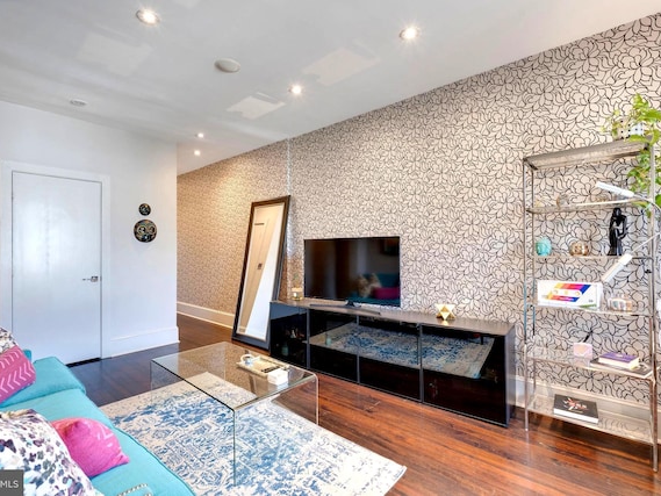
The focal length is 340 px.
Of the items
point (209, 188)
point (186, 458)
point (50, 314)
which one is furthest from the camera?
point (209, 188)

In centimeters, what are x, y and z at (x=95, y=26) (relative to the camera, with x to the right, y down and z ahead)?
(-157, -149, 217)

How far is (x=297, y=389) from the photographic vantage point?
8.35 feet

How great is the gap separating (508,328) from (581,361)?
1.54ft

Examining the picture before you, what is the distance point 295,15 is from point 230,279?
399 cm

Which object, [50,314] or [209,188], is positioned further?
[209,188]

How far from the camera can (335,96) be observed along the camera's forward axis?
3292mm

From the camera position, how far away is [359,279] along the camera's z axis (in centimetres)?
348

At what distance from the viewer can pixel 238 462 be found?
1970 mm

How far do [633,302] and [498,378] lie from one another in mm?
1006

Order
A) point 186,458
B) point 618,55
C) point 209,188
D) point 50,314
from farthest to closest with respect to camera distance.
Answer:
1. point 209,188
2. point 50,314
3. point 618,55
4. point 186,458

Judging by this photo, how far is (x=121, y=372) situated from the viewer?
340cm

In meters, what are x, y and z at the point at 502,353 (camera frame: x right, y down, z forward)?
(1.24, 0.77, 2.50)

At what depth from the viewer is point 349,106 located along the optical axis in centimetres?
352

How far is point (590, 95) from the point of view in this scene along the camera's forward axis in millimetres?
2492

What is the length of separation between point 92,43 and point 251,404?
2729 mm

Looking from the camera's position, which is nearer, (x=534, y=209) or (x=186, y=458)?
(x=186, y=458)

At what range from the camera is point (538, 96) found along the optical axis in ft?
8.80

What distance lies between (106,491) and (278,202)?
3.81 metres

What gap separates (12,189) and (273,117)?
2.80m

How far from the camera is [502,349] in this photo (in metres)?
2.49

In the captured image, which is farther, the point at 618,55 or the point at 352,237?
the point at 352,237

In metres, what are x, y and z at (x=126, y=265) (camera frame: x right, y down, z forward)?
(-2.57, 0.22, 4.09)
